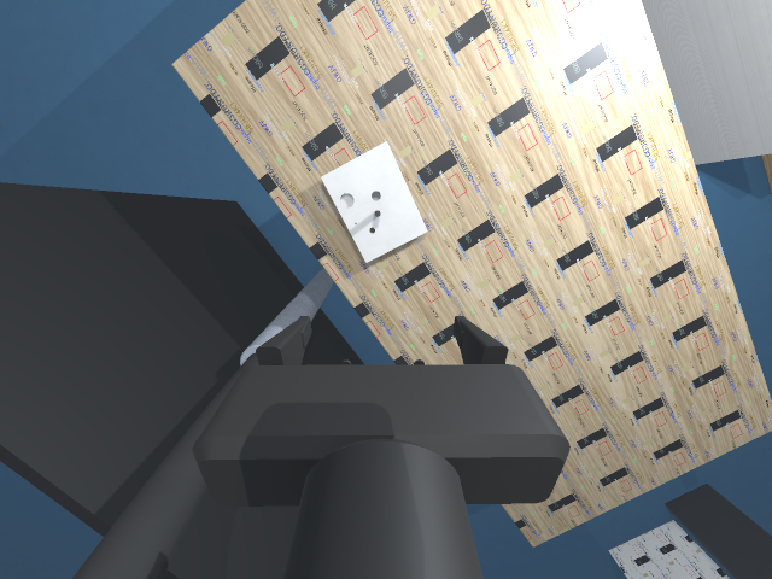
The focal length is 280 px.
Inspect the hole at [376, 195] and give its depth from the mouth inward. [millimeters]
approximately 17 millimeters

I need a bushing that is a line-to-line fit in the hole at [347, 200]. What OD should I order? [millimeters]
approximately 26 millimeters

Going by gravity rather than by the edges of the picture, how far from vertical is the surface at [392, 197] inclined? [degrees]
approximately 90 degrees

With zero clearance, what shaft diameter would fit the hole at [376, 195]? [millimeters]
approximately 17 millimeters

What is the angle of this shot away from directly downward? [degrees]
approximately 15 degrees

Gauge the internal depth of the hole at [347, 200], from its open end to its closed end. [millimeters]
approximately 7 millimeters

